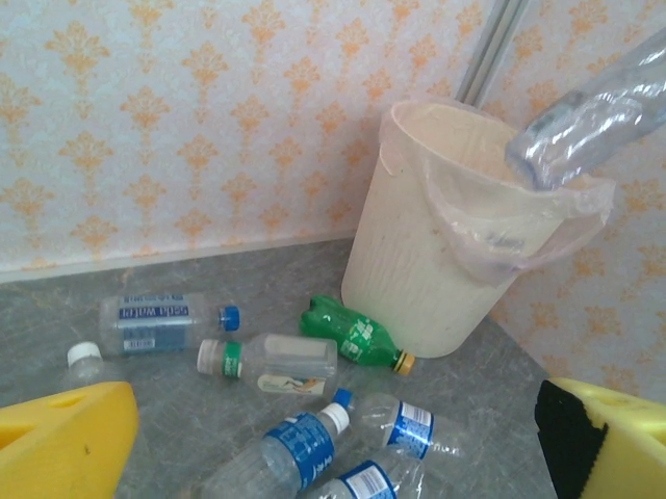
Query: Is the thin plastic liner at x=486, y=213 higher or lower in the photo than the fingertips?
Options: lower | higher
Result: higher
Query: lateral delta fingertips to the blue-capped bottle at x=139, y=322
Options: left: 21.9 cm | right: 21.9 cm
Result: left: 21.9 cm
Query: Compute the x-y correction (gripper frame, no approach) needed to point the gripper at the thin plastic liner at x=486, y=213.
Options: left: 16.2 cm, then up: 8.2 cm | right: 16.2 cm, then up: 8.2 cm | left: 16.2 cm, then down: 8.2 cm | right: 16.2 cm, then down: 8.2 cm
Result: right: 16.2 cm, then down: 8.2 cm
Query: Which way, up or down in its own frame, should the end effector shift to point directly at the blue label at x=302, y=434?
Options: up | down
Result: down
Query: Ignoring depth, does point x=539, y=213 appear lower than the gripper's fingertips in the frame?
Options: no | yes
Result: no
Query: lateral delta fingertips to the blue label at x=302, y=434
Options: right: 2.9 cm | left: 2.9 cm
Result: left: 2.9 cm
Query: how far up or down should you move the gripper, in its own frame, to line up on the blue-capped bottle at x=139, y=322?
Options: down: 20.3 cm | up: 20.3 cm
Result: down: 20.3 cm
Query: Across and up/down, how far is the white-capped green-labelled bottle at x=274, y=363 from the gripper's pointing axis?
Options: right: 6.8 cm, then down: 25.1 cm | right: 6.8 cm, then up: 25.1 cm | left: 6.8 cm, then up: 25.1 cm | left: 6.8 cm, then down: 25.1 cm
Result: left: 6.8 cm, then down: 25.1 cm
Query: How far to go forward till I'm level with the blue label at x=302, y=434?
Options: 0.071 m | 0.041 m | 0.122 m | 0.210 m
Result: 0.210 m
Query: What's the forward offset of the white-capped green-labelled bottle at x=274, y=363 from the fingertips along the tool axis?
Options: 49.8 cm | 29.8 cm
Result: 29.8 cm
